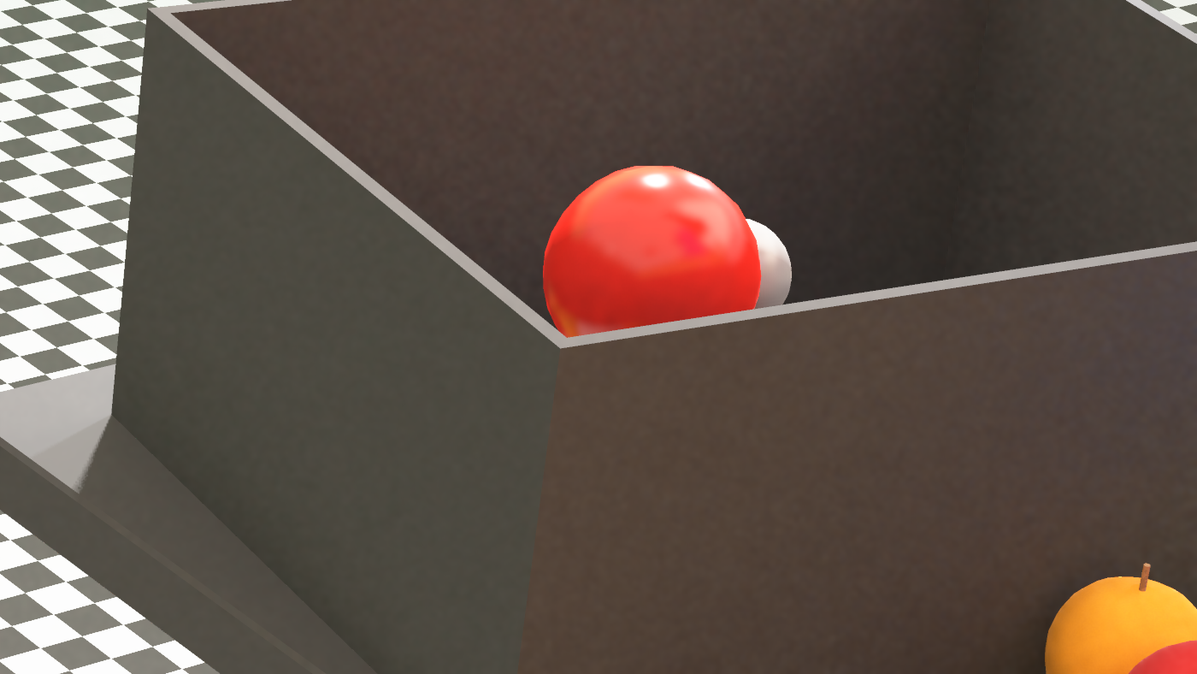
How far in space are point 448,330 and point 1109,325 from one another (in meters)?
0.242

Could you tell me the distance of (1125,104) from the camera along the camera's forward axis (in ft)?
6.371

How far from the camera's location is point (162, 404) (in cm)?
182.9

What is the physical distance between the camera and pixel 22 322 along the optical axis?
12.454ft

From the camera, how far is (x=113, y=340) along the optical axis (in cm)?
378.7

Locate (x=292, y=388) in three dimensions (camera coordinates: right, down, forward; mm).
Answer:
(-110, 19, 1737)

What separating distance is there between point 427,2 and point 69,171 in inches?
88.48

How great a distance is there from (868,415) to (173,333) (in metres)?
0.297

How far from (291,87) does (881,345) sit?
0.992 ft

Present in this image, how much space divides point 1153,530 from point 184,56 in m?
0.397

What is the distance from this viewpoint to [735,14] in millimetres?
1941

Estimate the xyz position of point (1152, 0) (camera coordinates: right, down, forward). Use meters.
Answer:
(0.548, -0.333, 4.767)

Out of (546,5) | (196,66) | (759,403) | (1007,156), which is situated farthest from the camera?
(1007,156)

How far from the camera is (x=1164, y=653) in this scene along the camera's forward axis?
1.667m

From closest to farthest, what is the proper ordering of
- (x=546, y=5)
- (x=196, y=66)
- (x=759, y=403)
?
(x=759, y=403) < (x=196, y=66) < (x=546, y=5)

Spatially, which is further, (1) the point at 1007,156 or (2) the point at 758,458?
(1) the point at 1007,156

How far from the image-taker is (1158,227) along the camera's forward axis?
193.4cm

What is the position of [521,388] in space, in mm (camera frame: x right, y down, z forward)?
(-25, 17, 1598)

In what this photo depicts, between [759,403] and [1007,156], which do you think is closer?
[759,403]

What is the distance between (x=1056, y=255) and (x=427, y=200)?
27.6 cm

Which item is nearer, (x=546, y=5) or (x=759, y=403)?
(x=759, y=403)

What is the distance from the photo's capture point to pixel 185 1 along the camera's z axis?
445.1 cm

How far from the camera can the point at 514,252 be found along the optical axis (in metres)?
1.933
